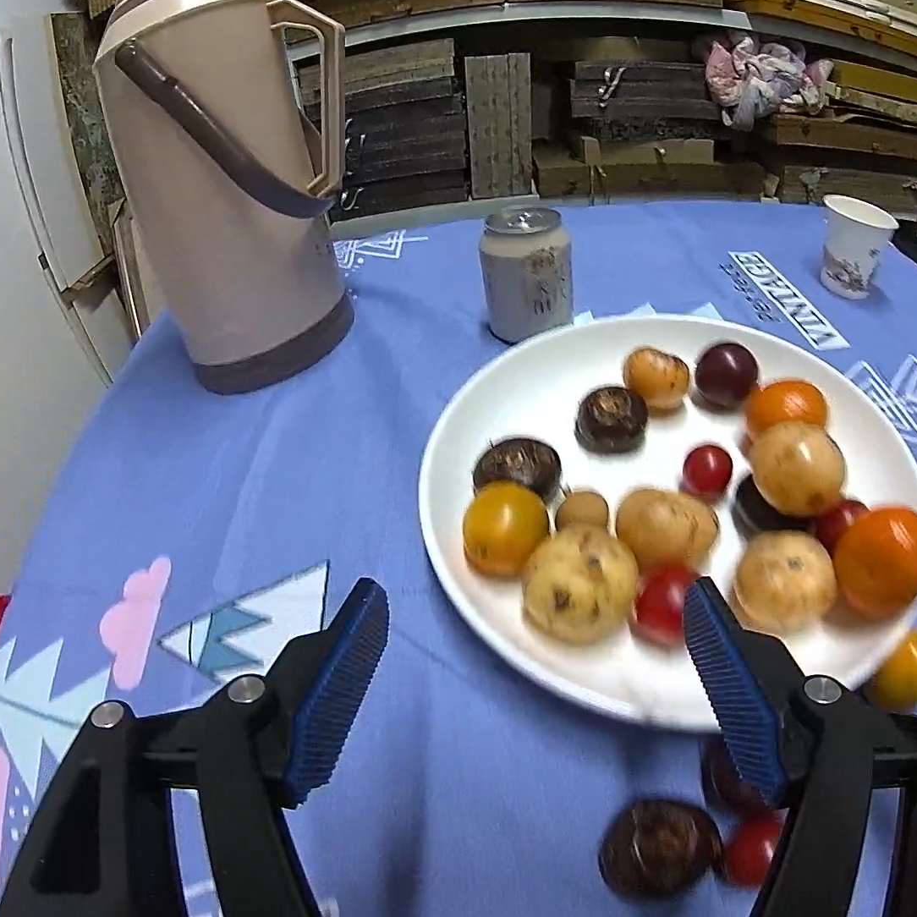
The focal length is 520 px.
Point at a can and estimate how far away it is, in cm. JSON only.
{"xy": [523, 248], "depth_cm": 32.6}
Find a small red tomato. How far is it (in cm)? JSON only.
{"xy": [659, 610], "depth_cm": 19.1}
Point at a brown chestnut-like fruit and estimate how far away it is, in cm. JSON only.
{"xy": [659, 847], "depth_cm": 13.6}
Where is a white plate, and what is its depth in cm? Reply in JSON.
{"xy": [532, 389], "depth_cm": 30.9}
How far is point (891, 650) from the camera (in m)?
0.16
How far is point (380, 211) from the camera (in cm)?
124.5
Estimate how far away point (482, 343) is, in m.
0.38
